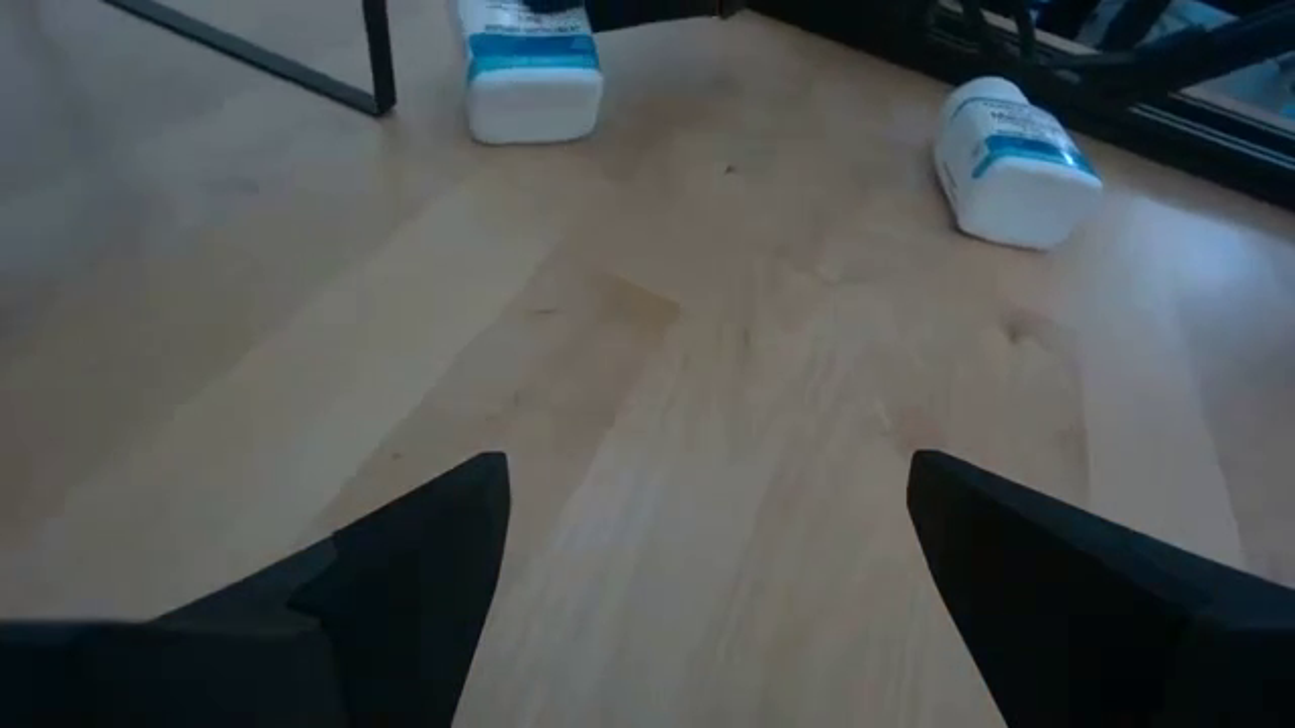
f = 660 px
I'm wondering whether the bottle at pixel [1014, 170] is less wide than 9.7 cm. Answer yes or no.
yes
